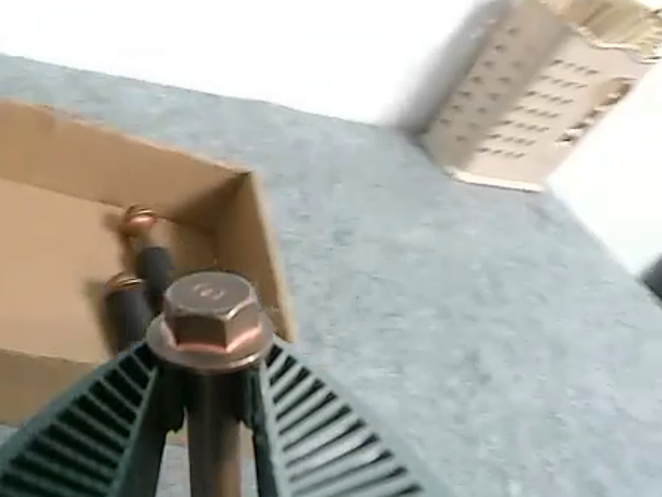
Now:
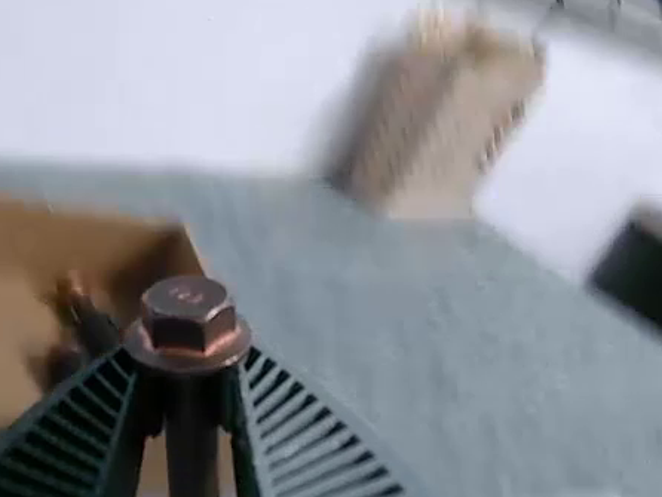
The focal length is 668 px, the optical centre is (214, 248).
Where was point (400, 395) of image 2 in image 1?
[433, 372]
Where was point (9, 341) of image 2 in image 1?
[75, 265]
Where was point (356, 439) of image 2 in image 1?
on the gripper
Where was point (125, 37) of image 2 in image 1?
out of view
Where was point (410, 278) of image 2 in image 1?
[469, 250]
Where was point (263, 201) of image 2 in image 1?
[336, 145]
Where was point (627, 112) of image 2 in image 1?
out of view
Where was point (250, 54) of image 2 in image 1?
out of view
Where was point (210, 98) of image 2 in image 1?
[302, 32]
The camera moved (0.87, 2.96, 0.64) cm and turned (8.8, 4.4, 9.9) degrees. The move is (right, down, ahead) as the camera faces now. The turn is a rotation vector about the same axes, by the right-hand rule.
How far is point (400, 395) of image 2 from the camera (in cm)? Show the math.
In image 1: (433, 372)
Lens distortion: small
Corrected for the turn = (433, 372) rotated by (-8.8, -4.4, -9.9) degrees = (412, 441)
Shift in y = 441 - 395 = 46 px
Pixels from centre = 441 - 248 = 193 px
Depth = (focal length * move down - pixels from centre * move ahead) / shift = (668 * 2.96 - 193 * 0.64) / 46 = (1977.28 - 123.52) / 46 = 1853.76 / 46 = 40.3 cm
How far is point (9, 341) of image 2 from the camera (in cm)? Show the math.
In image 1: (75, 265)
Lens distortion: small
Corrected for the turn = (75, 265) rotated by (-8.8, -4.4, -9.9) degrees = (32, 399)
Shift in y = 399 - 341 = 58 px
Pixels from centre = 399 - 248 = 151 px
Depth = (focal length * move down - pixels from centre * move ahead) / shift = (668 * 2.96 - 151 * 0.64) / 58 = (1977.28 - 96.64) / 58 = 1880.64 / 58 = 32.4 cm
